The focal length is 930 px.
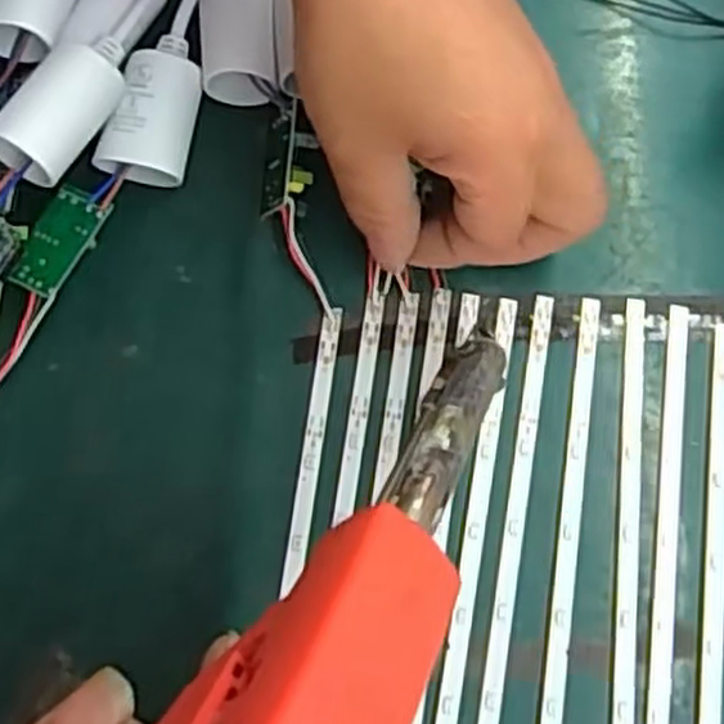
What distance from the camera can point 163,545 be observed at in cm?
30.8

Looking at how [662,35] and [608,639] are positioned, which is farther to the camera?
[662,35]

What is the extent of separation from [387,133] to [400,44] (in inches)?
1.05

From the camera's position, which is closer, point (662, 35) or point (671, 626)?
point (671, 626)

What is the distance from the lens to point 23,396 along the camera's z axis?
31.8 cm

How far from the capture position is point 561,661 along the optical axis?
0.304 meters

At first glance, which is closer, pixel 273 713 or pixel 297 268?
pixel 273 713

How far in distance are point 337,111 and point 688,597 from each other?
0.188 m

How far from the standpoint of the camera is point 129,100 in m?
0.311

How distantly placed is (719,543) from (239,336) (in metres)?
0.169

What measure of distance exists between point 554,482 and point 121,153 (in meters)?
0.182

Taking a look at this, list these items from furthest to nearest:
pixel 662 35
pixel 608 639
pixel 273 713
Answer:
1. pixel 662 35
2. pixel 608 639
3. pixel 273 713

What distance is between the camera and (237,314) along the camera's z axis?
32.4 cm

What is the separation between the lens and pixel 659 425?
31.8cm

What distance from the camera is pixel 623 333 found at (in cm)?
32.3

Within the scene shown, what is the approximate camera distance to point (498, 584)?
0.308 metres

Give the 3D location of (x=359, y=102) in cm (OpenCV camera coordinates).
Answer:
(-0.1, -7.4, 25.4)

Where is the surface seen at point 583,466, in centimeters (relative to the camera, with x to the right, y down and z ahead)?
(7.2, 3.2, 31.5)

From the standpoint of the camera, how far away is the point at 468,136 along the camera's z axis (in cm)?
25.1

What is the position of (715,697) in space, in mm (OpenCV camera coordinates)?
(108, 99, 306)

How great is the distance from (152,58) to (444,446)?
0.174 metres

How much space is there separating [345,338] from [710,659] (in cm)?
15.0

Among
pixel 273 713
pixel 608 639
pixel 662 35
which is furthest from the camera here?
pixel 662 35
